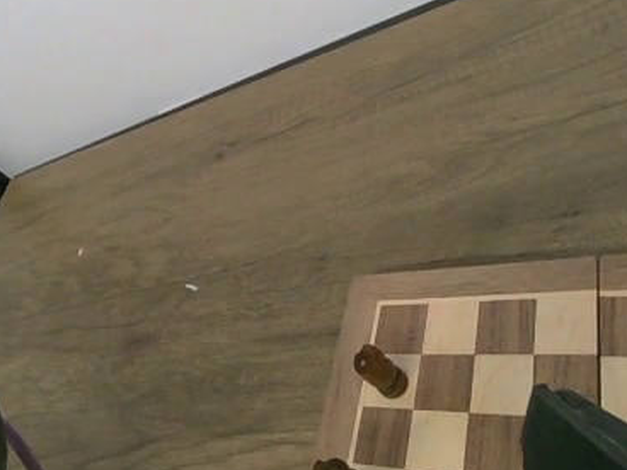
1. Sideways adjustment for the board located at (508, 382) (millimetres)? Answer in a sentence.
The off-center distance of the board located at (508, 382) from the gripper centerline is 123 millimeters right.
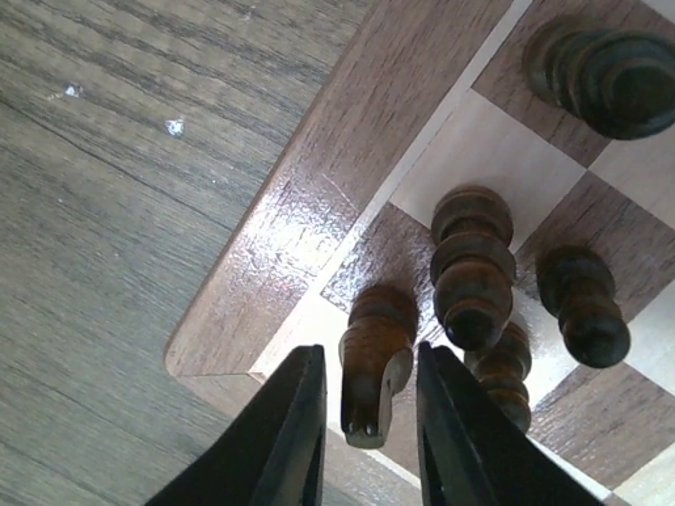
2. Sideways adjustment for the board located at (338, 139) (millimetres)? Answer in a sentence.
The off-center distance of the board located at (338, 139) from the gripper centerline is 7 millimeters left.
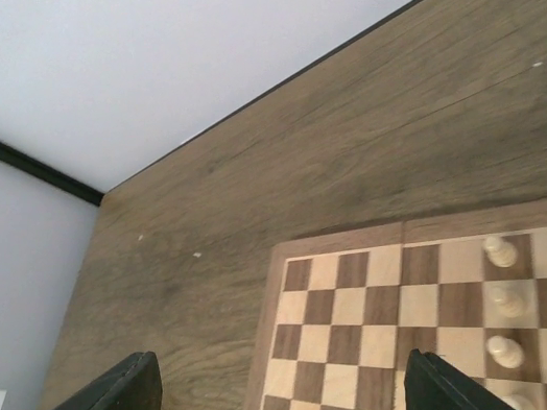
3. Sideways adjustment for the board located at (361, 324) (millimetres)? Answer in a sentence.
The off-center distance of the board located at (361, 324) from the gripper centerline is 63 millimeters right.
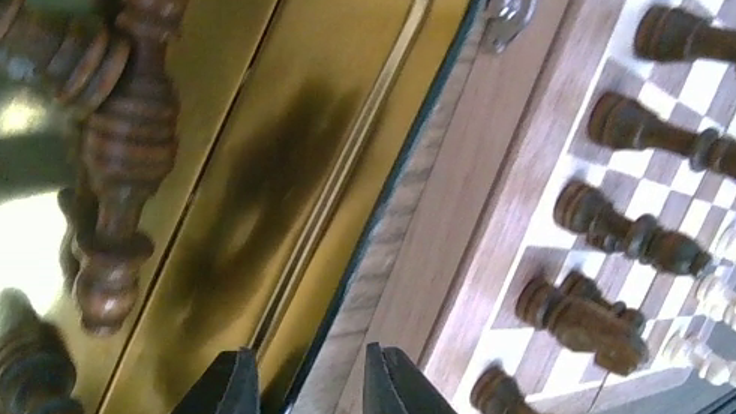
4. Sideways adjustment for the tin located at (332, 30) (millimetres)? Answer in a sentence.
The off-center distance of the tin located at (332, 30) from the gripper centerline is 4 millimeters right.
